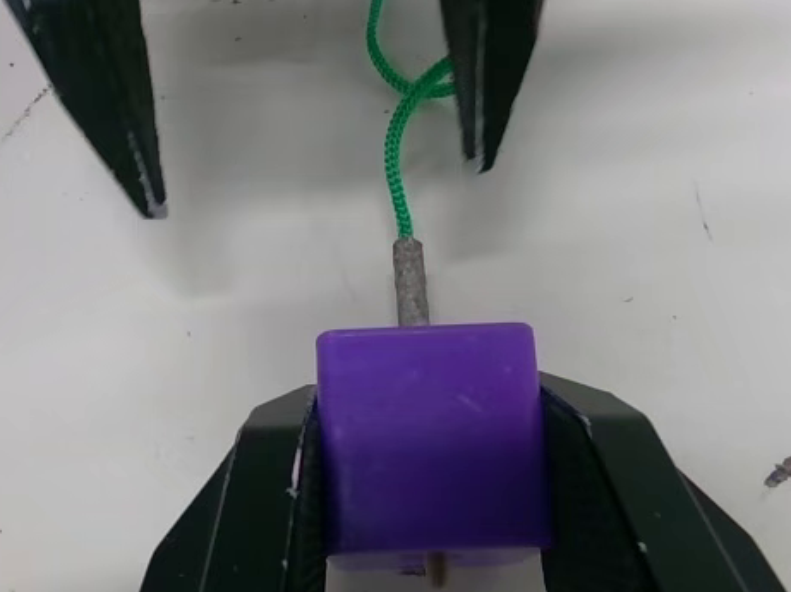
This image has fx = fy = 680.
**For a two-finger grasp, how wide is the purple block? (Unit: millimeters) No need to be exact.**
26 mm.

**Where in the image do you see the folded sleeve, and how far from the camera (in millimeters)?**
Not in view.

